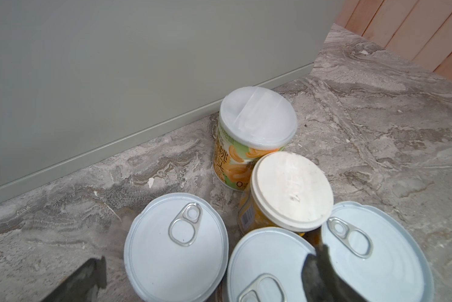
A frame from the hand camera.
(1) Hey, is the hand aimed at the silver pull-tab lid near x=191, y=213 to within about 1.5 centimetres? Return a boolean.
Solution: false
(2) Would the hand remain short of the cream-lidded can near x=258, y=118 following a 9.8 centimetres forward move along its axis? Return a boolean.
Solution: true
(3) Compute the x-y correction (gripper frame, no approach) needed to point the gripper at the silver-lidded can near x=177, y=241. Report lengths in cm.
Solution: left by 1.6 centimetres / down by 3.6 centimetres
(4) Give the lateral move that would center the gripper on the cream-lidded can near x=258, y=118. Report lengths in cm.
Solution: right by 5.7 centimetres
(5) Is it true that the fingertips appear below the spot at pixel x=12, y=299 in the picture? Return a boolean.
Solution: false
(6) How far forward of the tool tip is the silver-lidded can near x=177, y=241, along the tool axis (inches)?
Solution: 1.8 inches
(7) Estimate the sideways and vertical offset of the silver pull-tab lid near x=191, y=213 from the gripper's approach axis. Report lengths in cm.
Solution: left by 0.6 centimetres / down by 2.9 centimetres
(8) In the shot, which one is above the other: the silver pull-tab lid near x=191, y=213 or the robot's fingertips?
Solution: the silver pull-tab lid near x=191, y=213
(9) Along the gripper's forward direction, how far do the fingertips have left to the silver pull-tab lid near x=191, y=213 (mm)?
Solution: 64 millimetres
